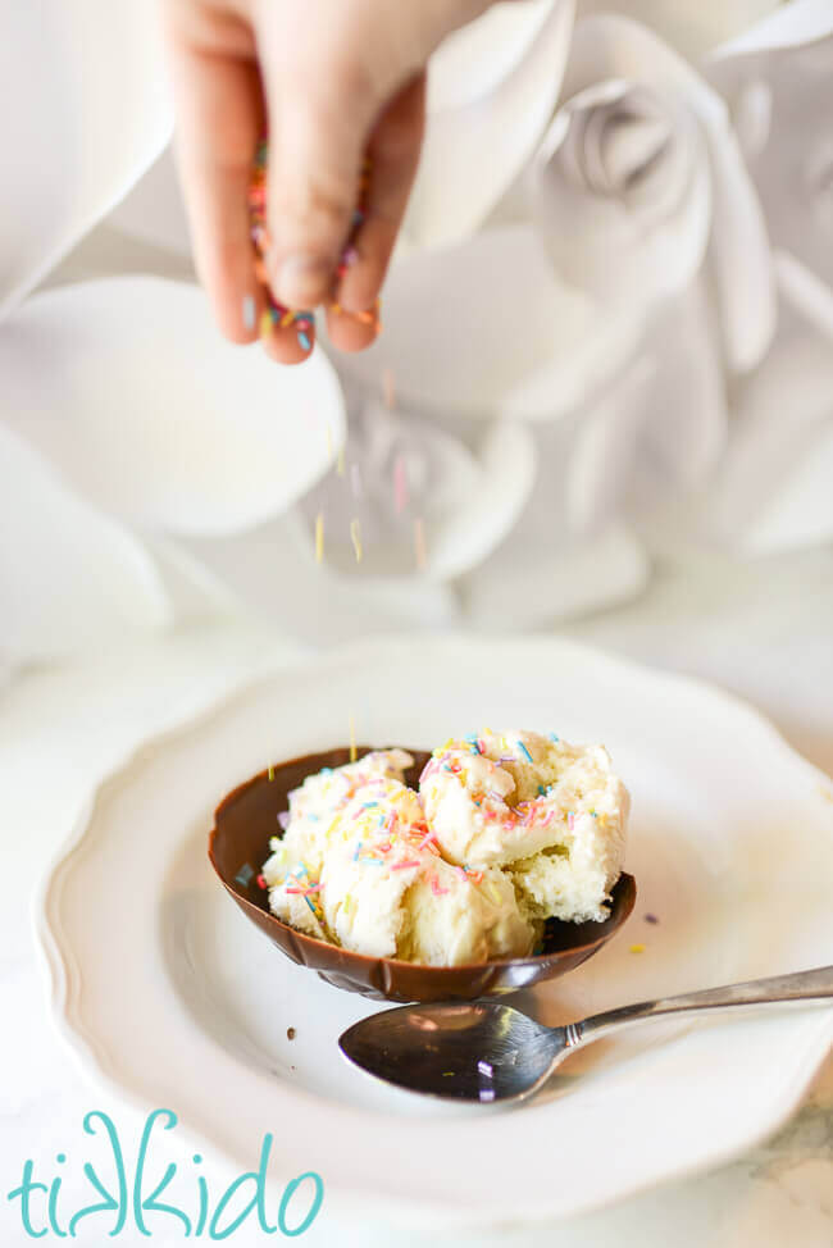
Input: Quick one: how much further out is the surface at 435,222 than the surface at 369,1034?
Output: 163 millimetres
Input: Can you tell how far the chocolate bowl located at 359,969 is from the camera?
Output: 414 millimetres
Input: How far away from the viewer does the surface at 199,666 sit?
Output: 614 millimetres
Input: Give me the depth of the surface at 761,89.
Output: 569 millimetres
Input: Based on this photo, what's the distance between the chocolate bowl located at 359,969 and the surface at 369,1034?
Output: 16 millimetres
